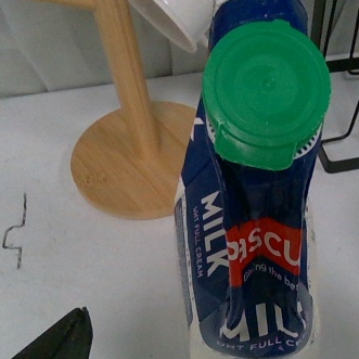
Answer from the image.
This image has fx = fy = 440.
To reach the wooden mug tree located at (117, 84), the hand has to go left.
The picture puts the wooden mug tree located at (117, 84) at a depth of 28 cm.
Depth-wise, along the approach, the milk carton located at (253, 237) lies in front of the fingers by 2 cm.
